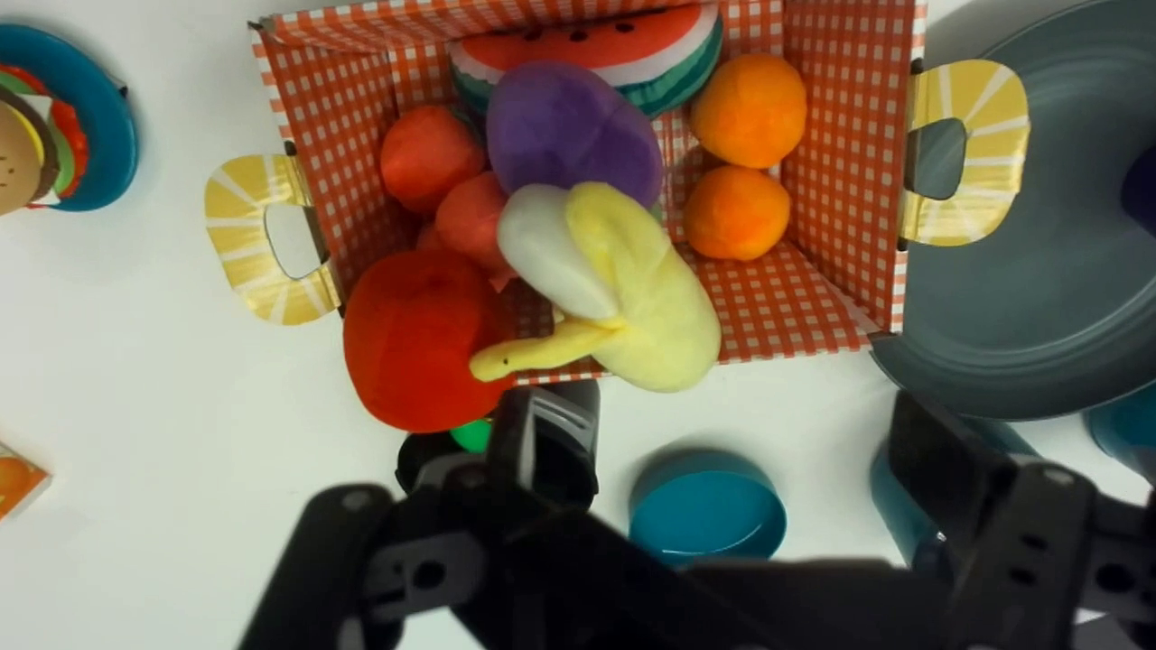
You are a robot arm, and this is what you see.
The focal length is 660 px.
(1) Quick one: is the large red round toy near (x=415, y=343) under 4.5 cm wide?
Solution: No.
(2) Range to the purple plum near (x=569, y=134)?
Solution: About 26.0 cm from the camera.
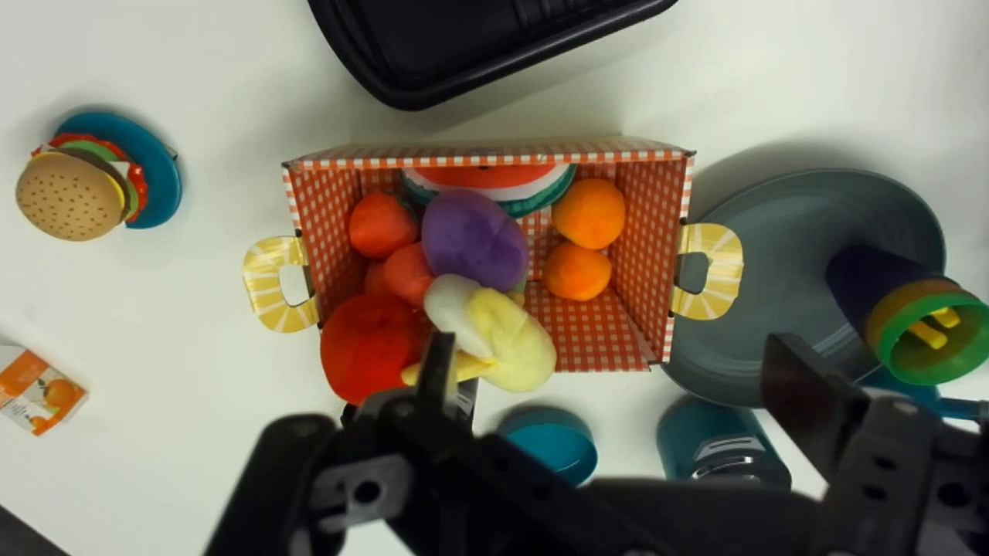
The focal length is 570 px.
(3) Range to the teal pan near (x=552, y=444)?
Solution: About 62.0 cm from the camera.
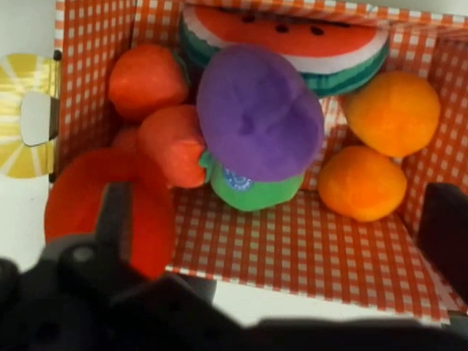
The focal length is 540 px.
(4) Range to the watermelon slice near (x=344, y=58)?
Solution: About 32.7 cm from the camera.
